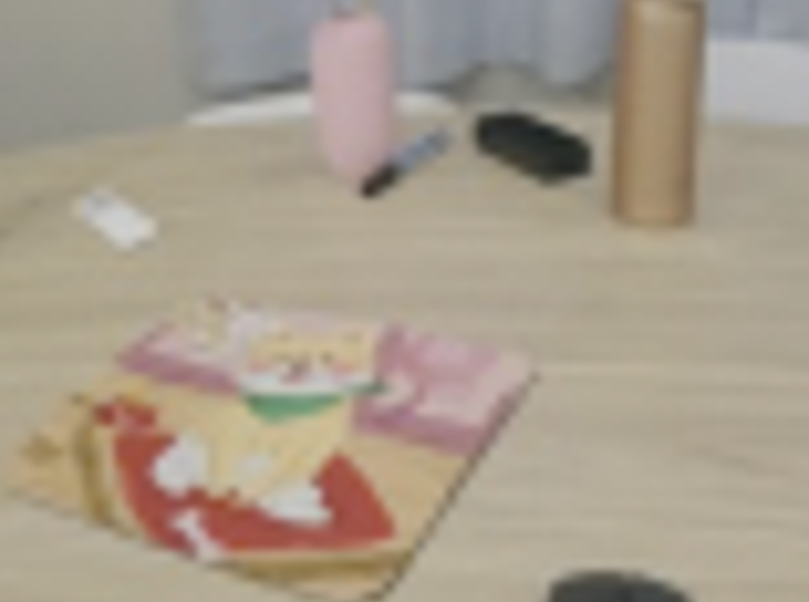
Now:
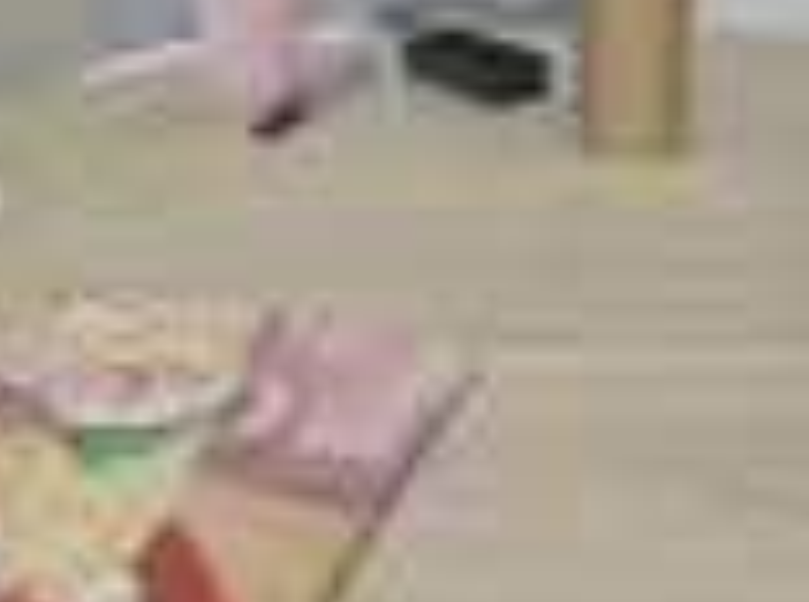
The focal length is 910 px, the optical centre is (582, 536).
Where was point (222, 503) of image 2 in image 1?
[372, 445]
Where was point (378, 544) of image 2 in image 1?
[478, 473]
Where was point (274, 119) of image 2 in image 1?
[375, 179]
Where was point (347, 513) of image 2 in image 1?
[456, 453]
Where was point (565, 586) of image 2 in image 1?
[595, 501]
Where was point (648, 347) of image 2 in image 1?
[654, 364]
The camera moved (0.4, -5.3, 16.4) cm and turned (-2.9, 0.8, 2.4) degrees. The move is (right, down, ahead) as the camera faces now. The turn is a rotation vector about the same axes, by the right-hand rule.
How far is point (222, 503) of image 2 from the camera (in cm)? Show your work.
In image 1: (372, 445)
Lens distortion: too large to triangulate
Depth ≈ 28.4 cm
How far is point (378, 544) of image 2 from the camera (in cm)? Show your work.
In image 1: (478, 473)
Lens distortion: small
With the camera's turn undone = (478, 473) rotated by (2.9, -0.8, -2.4) degrees = (461, 431)
Disparity in y = 431 − 544 = -113 px
Pixels from centre = 431 − 536 = -105 px
Depth = (focal length × move down − pixels from centre × move ahead) / disparity = (910 × (-5.3) − (-105) × 16.4) / (-113) = (-4823 − (-1722)) / (-113) = -3101 / (-113) = 27.4 cm
